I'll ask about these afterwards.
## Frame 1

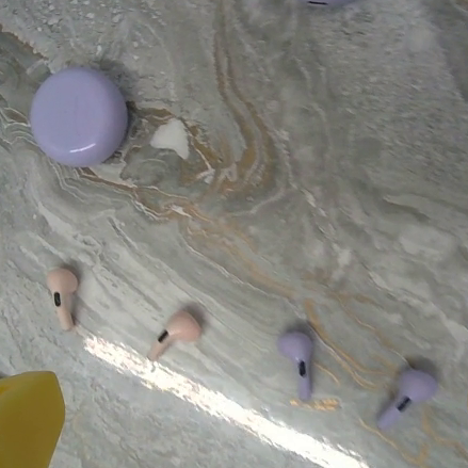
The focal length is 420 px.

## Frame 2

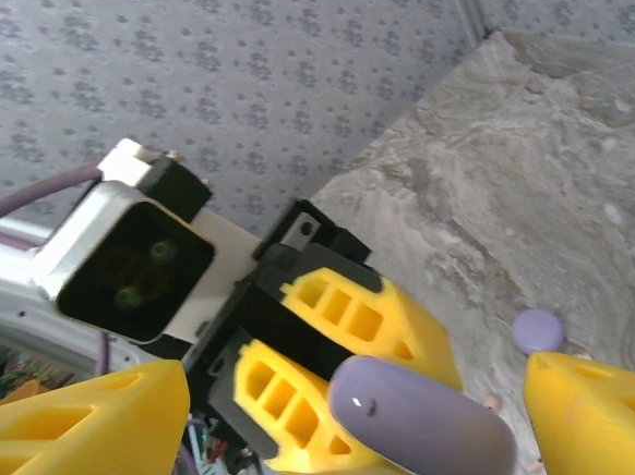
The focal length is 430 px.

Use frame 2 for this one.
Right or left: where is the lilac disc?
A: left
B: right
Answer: B
